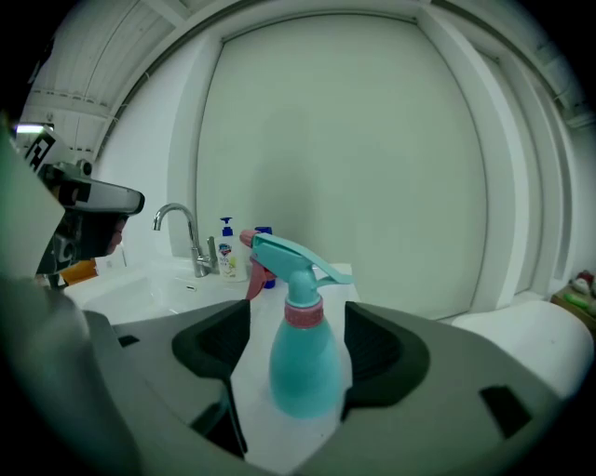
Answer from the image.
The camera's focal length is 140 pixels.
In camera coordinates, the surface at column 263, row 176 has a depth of 560 mm.
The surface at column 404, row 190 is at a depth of 457 mm.
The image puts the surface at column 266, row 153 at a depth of 544 mm.
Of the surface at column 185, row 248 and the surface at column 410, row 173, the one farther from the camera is the surface at column 185, row 248.
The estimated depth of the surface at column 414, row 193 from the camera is 449 mm.
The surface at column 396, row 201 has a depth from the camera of 470 mm.
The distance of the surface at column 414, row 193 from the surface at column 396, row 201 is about 90 mm.
